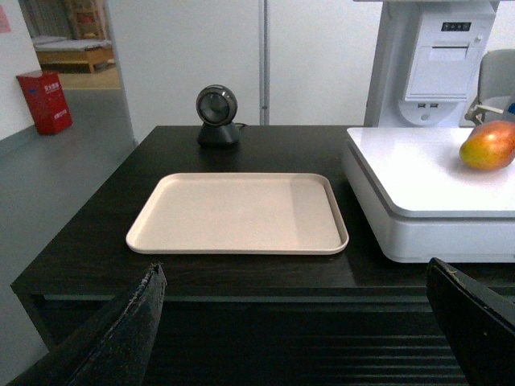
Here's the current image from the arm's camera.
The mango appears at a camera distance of 0.407m.
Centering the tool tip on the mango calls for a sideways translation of 0.275m to the right.
